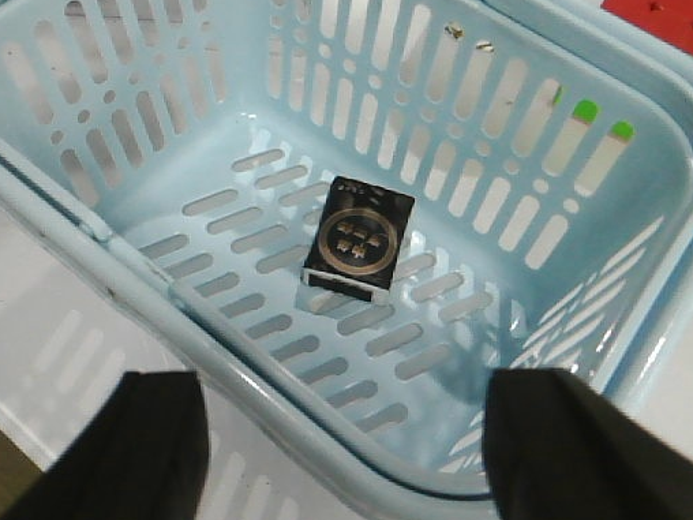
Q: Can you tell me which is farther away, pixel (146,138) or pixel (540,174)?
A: pixel (146,138)
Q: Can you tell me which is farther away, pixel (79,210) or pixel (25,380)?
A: pixel (25,380)
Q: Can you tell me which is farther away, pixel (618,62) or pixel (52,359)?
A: pixel (52,359)
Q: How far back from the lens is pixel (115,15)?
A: about 15.0 inches
